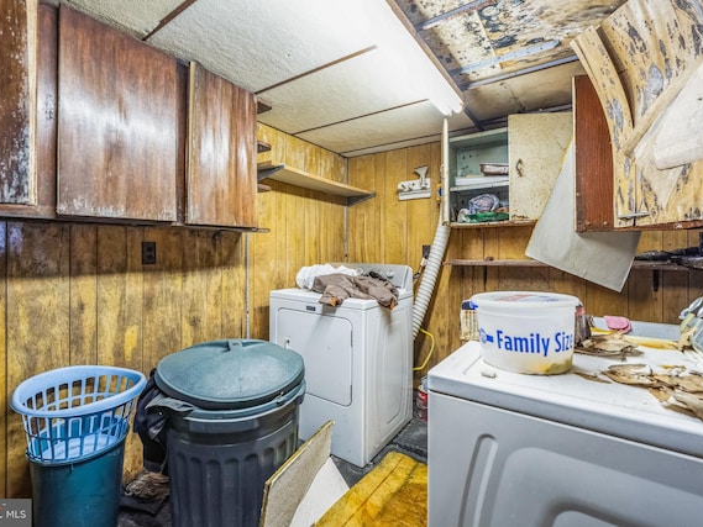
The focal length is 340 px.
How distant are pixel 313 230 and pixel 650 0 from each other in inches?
91.8

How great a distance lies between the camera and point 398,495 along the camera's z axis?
155 cm

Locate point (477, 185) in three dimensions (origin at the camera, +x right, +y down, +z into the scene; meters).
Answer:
(0.89, -0.55, 2.42)

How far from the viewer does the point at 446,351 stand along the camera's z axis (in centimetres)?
280

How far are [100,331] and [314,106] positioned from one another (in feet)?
5.84

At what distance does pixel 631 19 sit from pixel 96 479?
2470 millimetres

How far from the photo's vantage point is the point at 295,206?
9.06 ft

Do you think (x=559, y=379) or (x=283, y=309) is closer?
(x=559, y=379)

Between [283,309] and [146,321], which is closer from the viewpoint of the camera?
[146,321]

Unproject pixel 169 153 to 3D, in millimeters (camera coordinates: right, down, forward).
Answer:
(-845, -510, 1543)

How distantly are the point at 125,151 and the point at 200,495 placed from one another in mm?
1443

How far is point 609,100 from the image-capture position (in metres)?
1.26

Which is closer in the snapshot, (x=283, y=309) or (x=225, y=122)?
(x=225, y=122)

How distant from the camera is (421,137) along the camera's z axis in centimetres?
278

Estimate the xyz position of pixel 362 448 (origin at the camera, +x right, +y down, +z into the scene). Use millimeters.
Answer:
(63, 1109, 2026)

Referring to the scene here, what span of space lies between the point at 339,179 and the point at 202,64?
5.51ft

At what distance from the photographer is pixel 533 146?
2.17 meters

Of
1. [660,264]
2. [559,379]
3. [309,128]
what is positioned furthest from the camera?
[309,128]

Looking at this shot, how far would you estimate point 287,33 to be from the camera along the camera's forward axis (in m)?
1.47

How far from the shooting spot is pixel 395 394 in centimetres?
236

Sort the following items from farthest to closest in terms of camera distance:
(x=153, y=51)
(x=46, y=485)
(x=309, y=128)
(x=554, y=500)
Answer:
(x=309, y=128)
(x=153, y=51)
(x=46, y=485)
(x=554, y=500)

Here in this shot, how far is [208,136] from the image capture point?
170 cm

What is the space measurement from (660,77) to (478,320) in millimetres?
843
